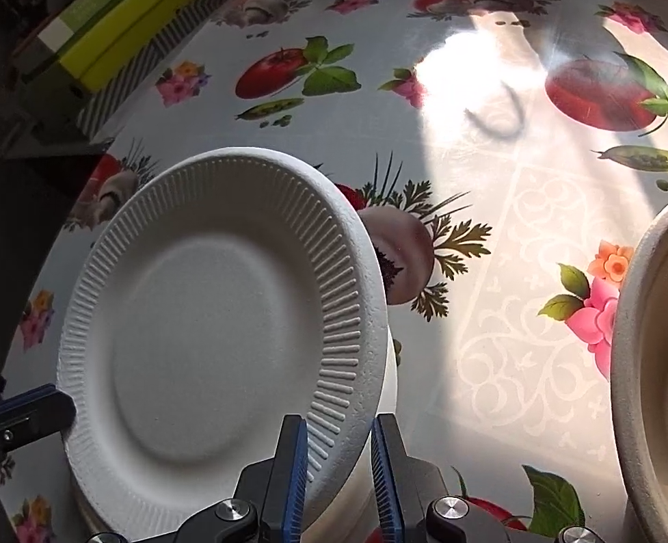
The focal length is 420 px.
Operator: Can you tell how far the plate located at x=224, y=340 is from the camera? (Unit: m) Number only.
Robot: 0.161
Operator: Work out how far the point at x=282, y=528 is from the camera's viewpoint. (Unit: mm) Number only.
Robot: 70
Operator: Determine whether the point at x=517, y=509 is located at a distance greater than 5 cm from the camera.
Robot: Yep
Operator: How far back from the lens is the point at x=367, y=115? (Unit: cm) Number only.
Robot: 24.4
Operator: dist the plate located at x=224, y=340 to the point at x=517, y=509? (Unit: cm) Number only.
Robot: 12.8
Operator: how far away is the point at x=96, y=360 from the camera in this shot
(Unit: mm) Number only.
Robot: 185
